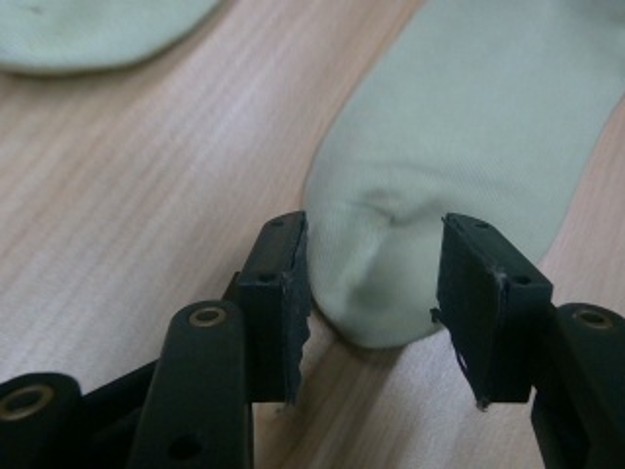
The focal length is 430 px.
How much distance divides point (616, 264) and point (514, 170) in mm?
43

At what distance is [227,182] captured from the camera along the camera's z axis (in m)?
0.124

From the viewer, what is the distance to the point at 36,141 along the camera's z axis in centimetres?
12.3

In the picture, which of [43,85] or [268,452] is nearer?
[268,452]

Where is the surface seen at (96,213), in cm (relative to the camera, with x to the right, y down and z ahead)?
(-5.8, -0.6, 11.8)

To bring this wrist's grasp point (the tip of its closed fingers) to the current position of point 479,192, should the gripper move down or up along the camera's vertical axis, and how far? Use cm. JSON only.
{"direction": "up", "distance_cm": 2.1}

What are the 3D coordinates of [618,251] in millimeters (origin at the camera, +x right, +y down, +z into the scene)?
(97, 5, 128)

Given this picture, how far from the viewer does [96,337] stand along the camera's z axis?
0.109m

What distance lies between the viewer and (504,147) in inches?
5.31

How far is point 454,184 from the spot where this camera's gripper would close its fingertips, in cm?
3.9

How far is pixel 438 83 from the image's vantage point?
5.52 inches

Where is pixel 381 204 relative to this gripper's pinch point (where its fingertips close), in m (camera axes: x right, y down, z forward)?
(0.004, -0.016, 0.007)

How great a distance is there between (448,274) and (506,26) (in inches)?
4.37

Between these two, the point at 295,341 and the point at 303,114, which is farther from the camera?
the point at 303,114

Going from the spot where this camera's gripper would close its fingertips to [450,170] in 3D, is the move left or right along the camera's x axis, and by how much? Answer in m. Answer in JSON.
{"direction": "right", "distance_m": 0.027}

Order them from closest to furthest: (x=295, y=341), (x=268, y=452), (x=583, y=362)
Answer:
1. (x=583, y=362)
2. (x=295, y=341)
3. (x=268, y=452)

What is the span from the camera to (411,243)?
11.1cm

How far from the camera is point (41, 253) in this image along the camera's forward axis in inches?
4.49

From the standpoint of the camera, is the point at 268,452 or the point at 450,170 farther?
the point at 450,170

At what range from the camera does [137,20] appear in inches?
5.42

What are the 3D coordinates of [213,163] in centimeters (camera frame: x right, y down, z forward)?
(-2.9, -2.1, 12.6)

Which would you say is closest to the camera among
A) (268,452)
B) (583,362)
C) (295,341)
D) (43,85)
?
(583,362)

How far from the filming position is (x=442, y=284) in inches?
3.76

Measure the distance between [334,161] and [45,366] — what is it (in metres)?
0.092

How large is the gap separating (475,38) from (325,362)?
0.123 m

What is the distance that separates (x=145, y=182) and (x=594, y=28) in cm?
16.9

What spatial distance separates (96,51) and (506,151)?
13.2cm
